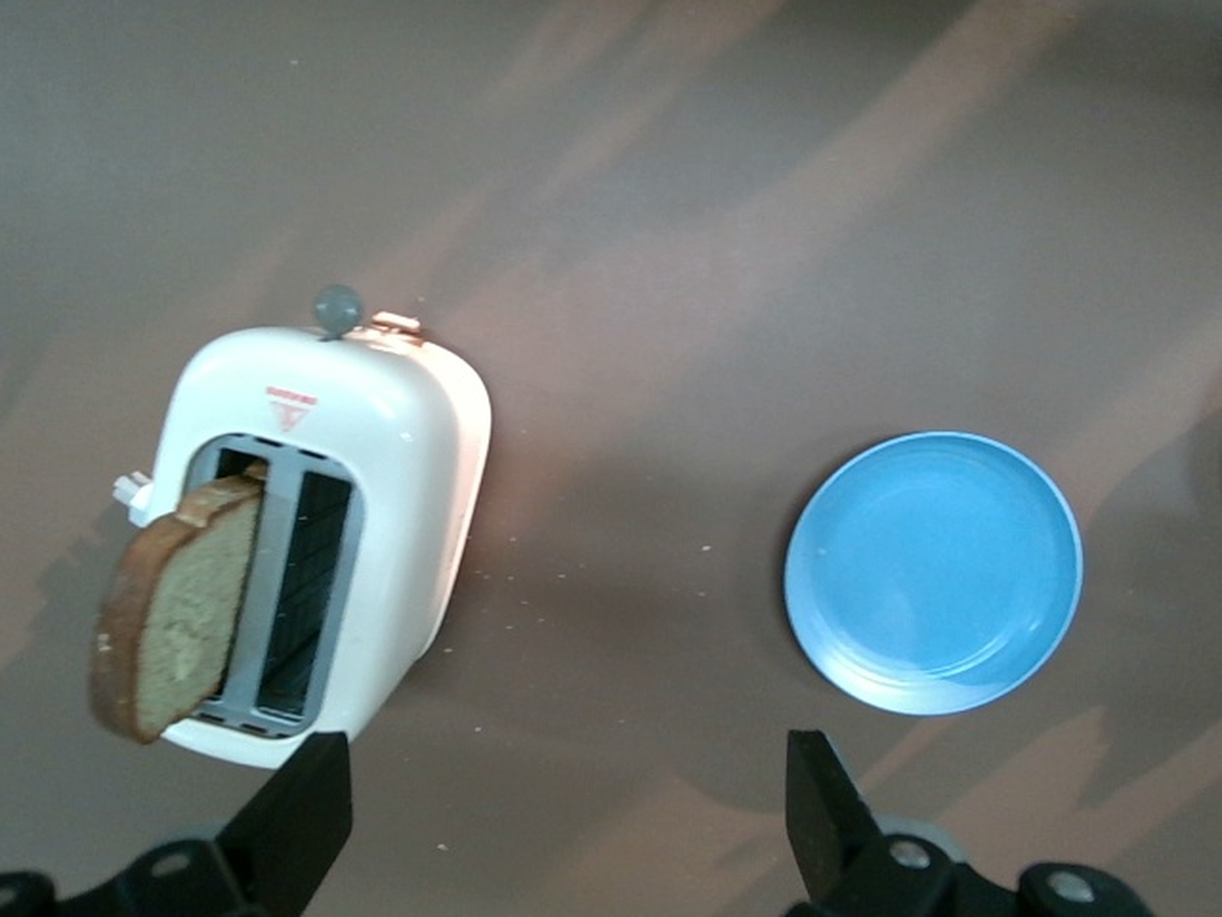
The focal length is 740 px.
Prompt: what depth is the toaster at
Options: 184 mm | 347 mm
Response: 347 mm

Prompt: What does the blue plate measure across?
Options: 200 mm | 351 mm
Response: 200 mm

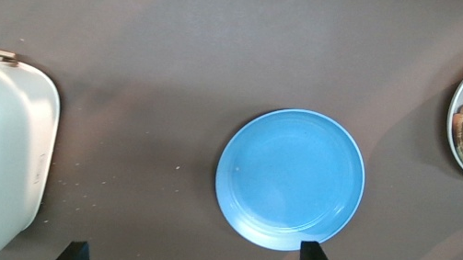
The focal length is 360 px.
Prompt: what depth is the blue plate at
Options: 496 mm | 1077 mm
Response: 496 mm

